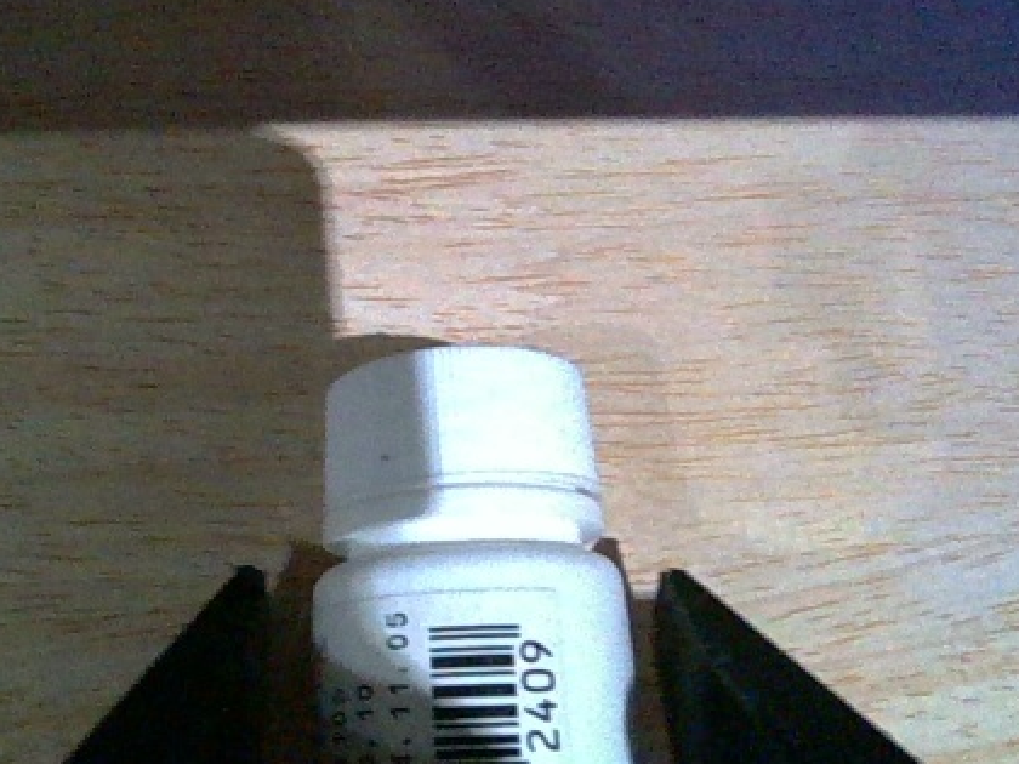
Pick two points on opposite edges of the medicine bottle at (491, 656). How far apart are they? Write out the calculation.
Physical span ≈ 2.9 cm
Opposite edges: (317, 664), (633, 650)
Apparent span = √((633 - 317)² + (664 - 650)²) = 316 px
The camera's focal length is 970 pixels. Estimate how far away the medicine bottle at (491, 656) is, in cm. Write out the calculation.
Depth = focal length × physical span / apparent span = 970 × 2.9 / 316 = 8.9 cm
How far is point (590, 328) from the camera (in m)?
0.121
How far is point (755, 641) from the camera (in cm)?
8.6
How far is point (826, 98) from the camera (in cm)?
13.8
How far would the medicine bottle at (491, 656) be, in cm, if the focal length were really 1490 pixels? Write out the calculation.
Depth = focal length × physical span / apparent span = 1490 × 2.9 / 316 = 13.7 cm
